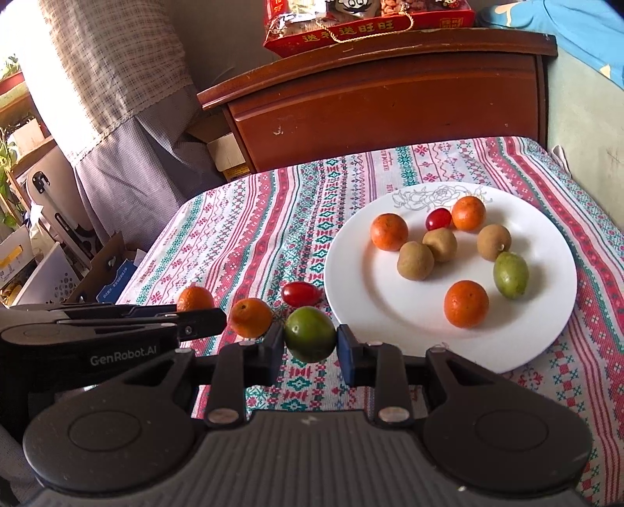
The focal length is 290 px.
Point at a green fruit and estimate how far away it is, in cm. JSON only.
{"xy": [309, 333], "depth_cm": 13.6}
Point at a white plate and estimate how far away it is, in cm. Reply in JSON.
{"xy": [538, 319], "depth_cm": 14.0}
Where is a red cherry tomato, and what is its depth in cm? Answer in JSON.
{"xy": [300, 293], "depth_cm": 22.1}
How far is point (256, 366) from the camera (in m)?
0.09
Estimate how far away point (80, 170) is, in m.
0.49
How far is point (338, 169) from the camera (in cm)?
36.4
